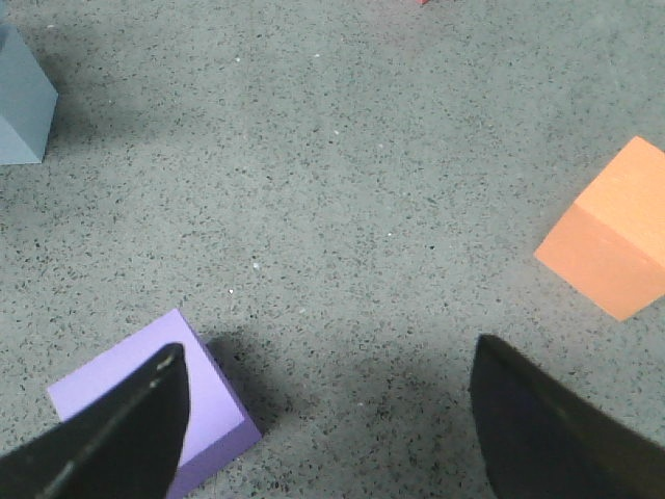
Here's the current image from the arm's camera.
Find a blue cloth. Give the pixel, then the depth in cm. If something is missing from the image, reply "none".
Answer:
none
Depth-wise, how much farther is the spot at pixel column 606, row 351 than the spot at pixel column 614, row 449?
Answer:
21.2 centimeters
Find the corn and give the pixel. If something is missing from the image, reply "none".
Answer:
none
